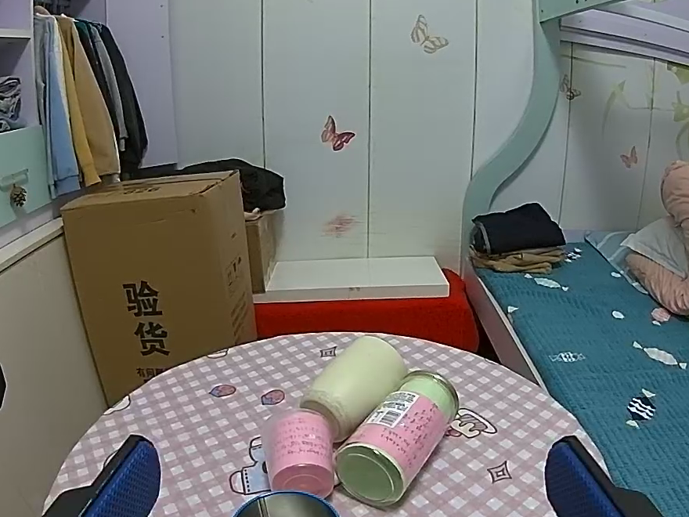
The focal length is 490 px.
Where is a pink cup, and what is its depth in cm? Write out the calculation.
Pixel: (294, 438)
Edge pixels: (265, 455), (332, 452)
Span in the image = sqrt((332 - 265)^2 + (455 - 452)^2) = 67 px
Physical span: about 5.9 cm
Depth = focal length * physical span / span in the image = 490 * 5.9 / 67 = 43.1 cm
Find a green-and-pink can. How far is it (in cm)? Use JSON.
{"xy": [390, 448], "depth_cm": 38.2}
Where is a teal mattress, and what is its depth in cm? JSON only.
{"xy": [677, 395], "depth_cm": 92.5}
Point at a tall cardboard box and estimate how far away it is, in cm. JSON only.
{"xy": [160, 254], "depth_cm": 113.9}
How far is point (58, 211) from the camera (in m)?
1.250
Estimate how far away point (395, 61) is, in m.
1.592
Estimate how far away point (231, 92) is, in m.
1.627
